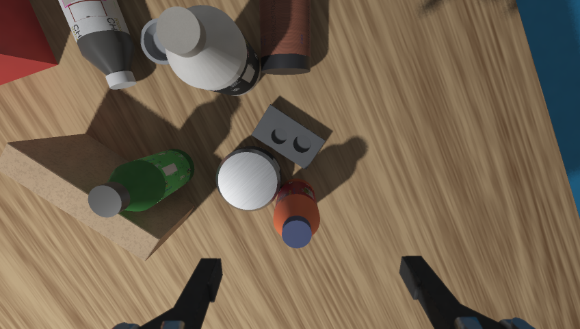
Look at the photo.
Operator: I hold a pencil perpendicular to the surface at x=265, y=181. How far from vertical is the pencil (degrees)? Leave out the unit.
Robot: 0
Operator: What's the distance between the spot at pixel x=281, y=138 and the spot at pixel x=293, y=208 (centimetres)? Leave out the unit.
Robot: 11.0
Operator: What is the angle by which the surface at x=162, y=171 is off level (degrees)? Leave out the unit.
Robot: 90
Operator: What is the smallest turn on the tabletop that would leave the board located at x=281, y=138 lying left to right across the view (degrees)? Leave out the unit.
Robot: 33
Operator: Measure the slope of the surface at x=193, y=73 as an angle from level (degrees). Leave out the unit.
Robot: 59
